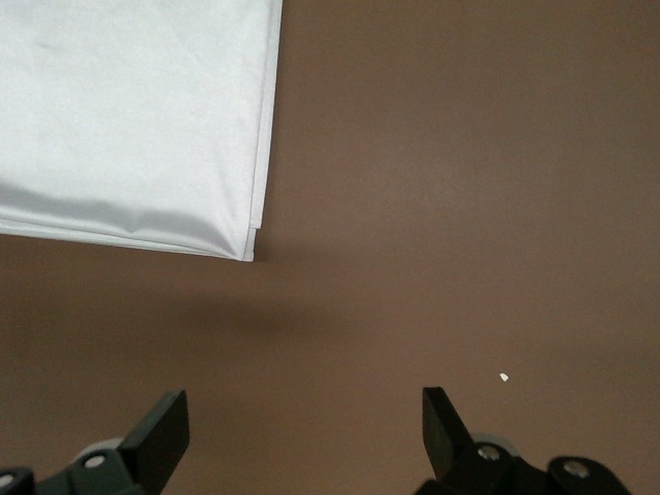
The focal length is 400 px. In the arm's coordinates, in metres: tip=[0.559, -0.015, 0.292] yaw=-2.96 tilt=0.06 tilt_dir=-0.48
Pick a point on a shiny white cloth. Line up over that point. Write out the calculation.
Shiny white cloth: pixel (136, 102)
Where the gripper would land: (333, 281)
Offset right in the image: about -0.218 m
Offset up in the image: about 0.204 m
Image right, in the arm's axes = (cos(yaw), sin(yaw)) = (cos(-2.96), sin(-2.96)) = (-0.984, -0.181)
Image up, in the arm's axes = (-sin(yaw), cos(yaw)) = (0.181, -0.984)
Move = offset right * image right + offset up * image up = -0.218 * (-0.984, -0.181) + 0.204 * (0.181, -0.984) = (0.251, -0.161) m
Goal = tip + move = (0.559, -0.015) + (0.251, -0.161) = (0.810, -0.176) m
Length of the move = sqrt(0.251^2 + (-0.161)^2) = 0.298 m
Lined up before the move (within 0.02 m)? 0.298 >= 0.02, so no
